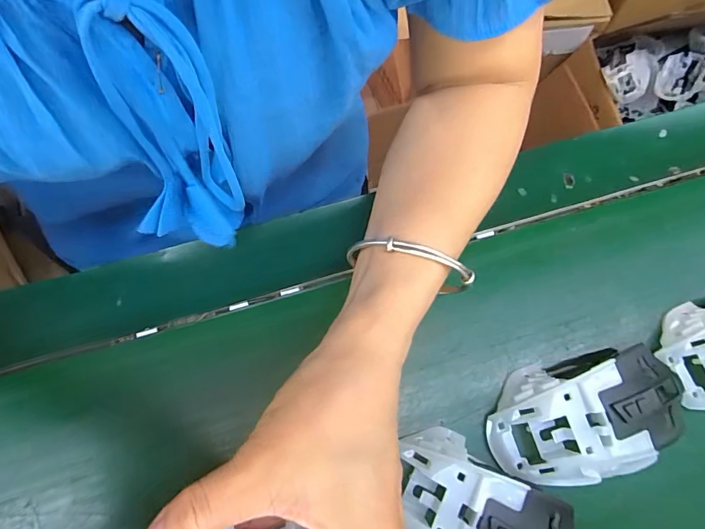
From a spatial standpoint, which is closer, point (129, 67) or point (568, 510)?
point (129, 67)

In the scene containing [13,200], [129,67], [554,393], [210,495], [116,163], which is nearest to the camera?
[210,495]

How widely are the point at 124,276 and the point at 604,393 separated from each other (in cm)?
29.6

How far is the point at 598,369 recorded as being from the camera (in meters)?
0.23

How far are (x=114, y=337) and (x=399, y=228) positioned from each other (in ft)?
0.63

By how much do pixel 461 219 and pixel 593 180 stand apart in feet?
0.49

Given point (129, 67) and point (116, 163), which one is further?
point (116, 163)

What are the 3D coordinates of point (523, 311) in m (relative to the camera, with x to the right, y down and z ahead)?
(0.115, 0.032, 0.277)

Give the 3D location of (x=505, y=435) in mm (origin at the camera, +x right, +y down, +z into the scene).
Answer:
(89, 100, 242)

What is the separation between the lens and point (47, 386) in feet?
0.90

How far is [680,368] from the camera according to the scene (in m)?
0.26

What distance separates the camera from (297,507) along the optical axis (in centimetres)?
15.0

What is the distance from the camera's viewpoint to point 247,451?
0.486 ft

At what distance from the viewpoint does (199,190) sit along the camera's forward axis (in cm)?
23.2

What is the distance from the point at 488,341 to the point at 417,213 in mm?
104

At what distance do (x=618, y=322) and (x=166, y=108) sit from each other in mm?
296

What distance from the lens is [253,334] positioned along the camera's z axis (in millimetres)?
324

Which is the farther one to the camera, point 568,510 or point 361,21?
point 568,510

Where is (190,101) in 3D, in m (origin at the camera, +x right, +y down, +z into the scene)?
(-0.075, -0.075, 0.191)

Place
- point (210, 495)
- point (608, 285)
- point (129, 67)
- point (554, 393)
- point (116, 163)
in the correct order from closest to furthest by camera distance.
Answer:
point (210, 495) → point (129, 67) → point (116, 163) → point (554, 393) → point (608, 285)

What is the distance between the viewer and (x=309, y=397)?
0.507 ft

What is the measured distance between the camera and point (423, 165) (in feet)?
0.79

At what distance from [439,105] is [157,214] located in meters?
0.18
